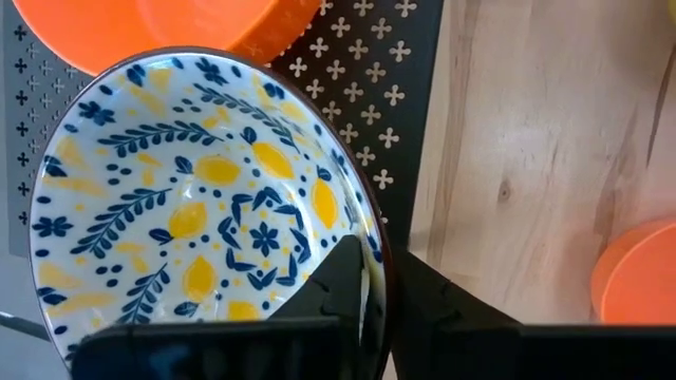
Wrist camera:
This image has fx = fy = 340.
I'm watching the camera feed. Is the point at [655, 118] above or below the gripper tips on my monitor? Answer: In the image, the point at [655, 118] is above the gripper tips.
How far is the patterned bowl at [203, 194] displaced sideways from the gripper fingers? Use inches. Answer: Best guess: 2.6 in left.
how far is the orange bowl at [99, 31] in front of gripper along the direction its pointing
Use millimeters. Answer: 38 mm in the pointing direction.
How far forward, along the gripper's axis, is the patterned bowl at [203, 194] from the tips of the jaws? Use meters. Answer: Approximately 0.035 m.
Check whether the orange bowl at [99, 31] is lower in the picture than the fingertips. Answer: No.
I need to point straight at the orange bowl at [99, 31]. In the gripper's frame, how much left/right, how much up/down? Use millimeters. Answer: Shift 98 mm left and 69 mm up.
